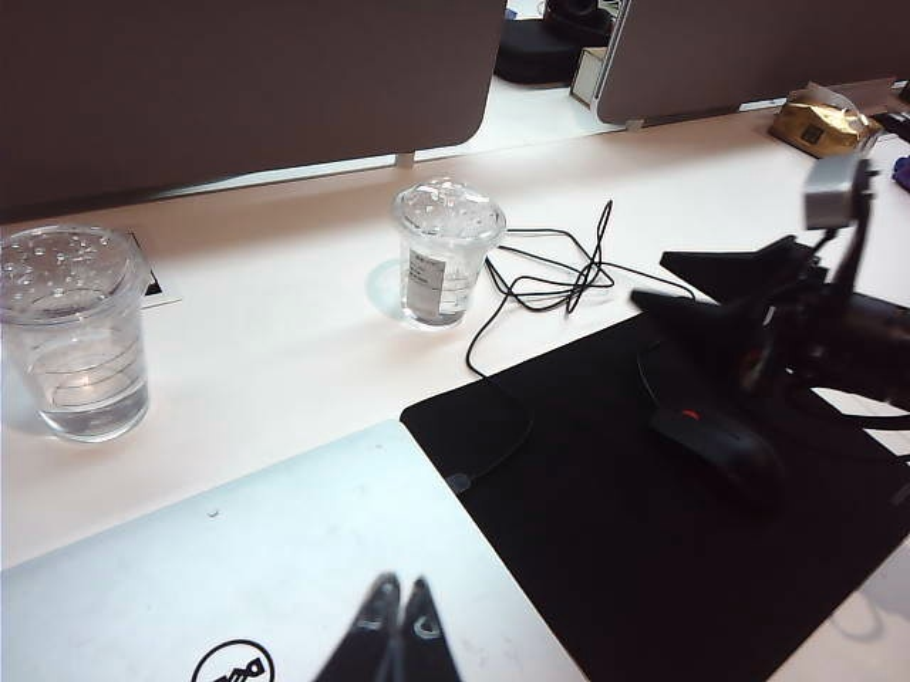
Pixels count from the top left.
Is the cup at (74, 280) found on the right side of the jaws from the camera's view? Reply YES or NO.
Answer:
NO.
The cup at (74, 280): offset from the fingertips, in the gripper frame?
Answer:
Left 22.2 cm, down 7.2 cm, forward 28.1 cm.
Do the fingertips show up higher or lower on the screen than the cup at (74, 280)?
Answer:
Lower.
